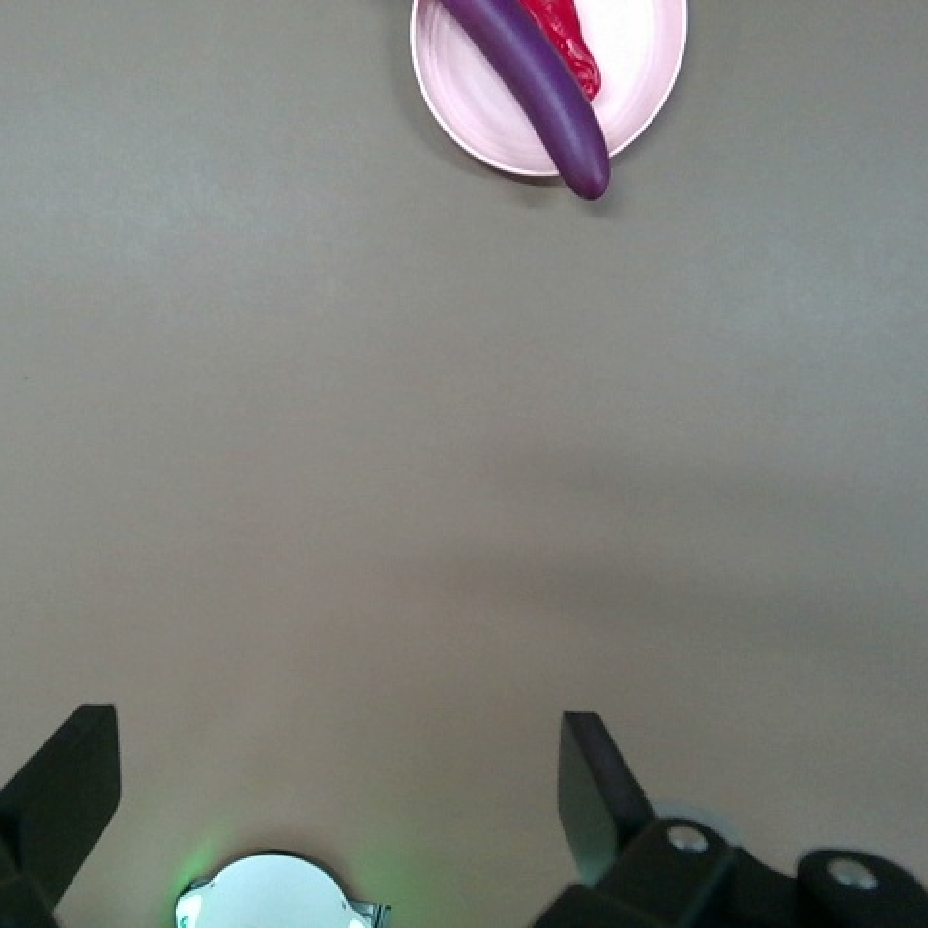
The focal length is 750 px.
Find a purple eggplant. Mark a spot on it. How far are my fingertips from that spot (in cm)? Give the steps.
Where the fingertips would meet: at (340, 755), depth: about 16.4 cm
Purple eggplant: at (507, 33), depth: about 50.9 cm
Ahead = object depth - fingertip depth = 50.9 - 16.4 = 34.5 cm
Right of the fingertips: about 9.3 cm
Down from the fingertips: about -36.2 cm
Straight-line distance = sqrt(ahead^2 + right^2 + down^2) = sqrt(34.5^2 + 9.3^2 + (-36.2)^2) = 50.9 cm
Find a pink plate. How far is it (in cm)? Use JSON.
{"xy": [637, 37], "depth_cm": 54.6}
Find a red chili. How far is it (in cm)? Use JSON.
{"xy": [571, 47], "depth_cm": 53.2}
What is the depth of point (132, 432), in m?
0.633
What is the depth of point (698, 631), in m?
0.655
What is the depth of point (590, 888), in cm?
8.9
